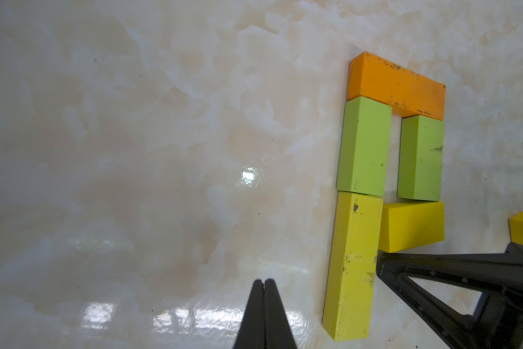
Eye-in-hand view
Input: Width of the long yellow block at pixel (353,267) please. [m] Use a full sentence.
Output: For the long yellow block at pixel (353,267), the width is 0.032 m.
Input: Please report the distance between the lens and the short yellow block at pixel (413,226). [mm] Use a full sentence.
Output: The range from the camera to the short yellow block at pixel (413,226) is 154 mm.
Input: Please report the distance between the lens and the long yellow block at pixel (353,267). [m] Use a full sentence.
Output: Along the camera's viewing axis, the long yellow block at pixel (353,267) is 0.136 m out.
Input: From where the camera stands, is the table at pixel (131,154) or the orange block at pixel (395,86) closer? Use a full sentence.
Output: Of the table at pixel (131,154) and the orange block at pixel (395,86), the camera is closer to the table.
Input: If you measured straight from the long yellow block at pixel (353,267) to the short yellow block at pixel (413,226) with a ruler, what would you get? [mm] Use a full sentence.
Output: distance from the long yellow block at pixel (353,267) to the short yellow block at pixel (413,226) is roughly 58 mm
